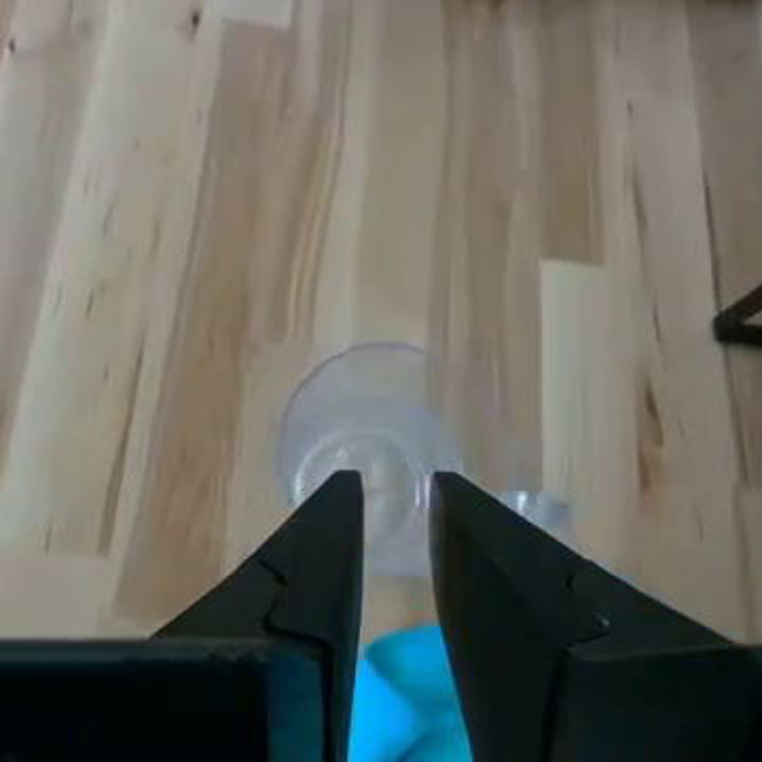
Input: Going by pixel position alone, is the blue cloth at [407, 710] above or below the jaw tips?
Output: below
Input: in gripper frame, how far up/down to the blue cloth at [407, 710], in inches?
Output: 5.4 down
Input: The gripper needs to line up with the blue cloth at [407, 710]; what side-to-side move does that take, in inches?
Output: 0.5 right
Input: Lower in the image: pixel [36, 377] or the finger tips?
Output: the finger tips
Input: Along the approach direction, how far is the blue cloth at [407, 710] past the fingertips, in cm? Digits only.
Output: 9.4
